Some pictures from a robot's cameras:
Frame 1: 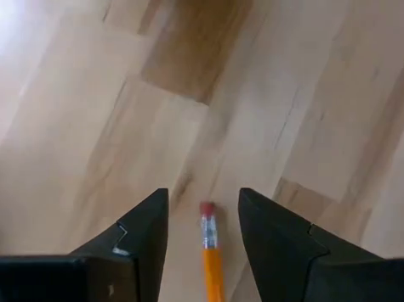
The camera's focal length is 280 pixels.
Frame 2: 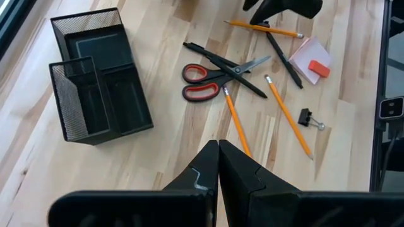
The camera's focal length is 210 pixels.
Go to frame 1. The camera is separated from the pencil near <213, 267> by 12.2 centimeters.
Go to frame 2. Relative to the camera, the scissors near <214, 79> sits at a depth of 39.6 centimeters.
